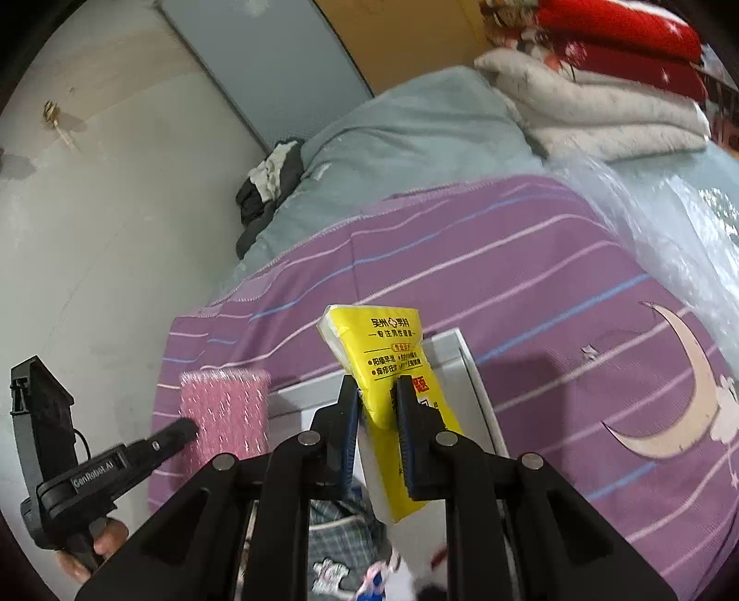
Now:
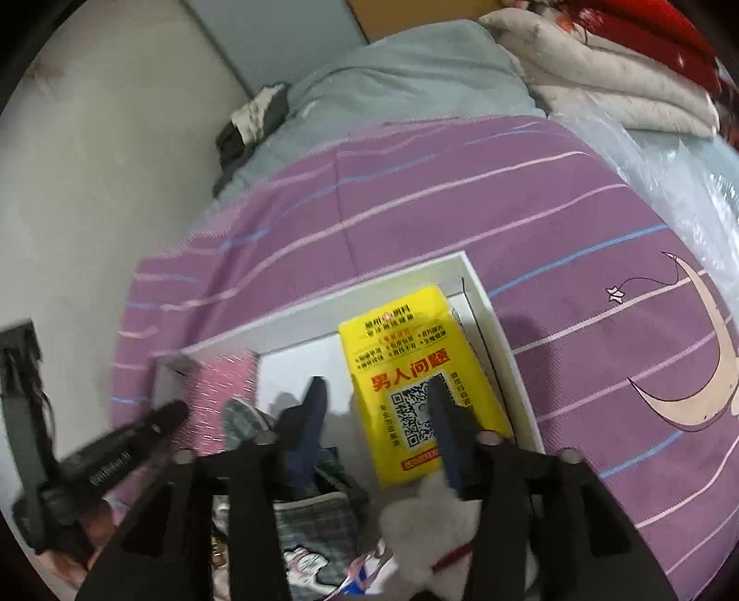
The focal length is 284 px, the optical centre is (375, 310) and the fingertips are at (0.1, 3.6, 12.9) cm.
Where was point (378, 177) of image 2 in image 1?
[388, 257]
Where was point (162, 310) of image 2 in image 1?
[199, 368]
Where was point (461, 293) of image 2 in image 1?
[457, 359]
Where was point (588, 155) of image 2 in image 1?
[574, 215]
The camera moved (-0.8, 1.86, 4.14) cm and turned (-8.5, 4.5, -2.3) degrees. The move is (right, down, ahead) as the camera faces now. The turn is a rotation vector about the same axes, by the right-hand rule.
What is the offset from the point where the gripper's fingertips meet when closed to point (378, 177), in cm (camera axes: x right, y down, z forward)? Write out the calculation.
Same point in image 1: (388, 257)
Lens distortion: too large to triangulate
Estimated depth ≈ 20.7 cm
Right of the camera ≈ 0.2 cm
Down from the camera ≈ -10.4 cm
From the fingertips = (right, down, depth) − fingertips = (0.2, -10.4, 20.7) − (0.1, 3.6, 12.9) = (0.1, -14.0, 7.8) cm
Would the fingertips close on that exact spot? no
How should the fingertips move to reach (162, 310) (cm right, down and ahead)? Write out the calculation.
Same point in image 1: (199, 368)
Lens distortion: too large to triangulate
Estimated depth ≈ 23.2 cm
Right of the camera ≈ -21.9 cm
Down from the camera ≈ 0.1 cm
From the fingertips = (right, down, depth) − fingertips = (-21.9, 0.1, 23.2) − (0.1, 3.6, 12.9) = (-22.0, -3.5, 10.3) cm
Would the fingertips close on that exact spot? no
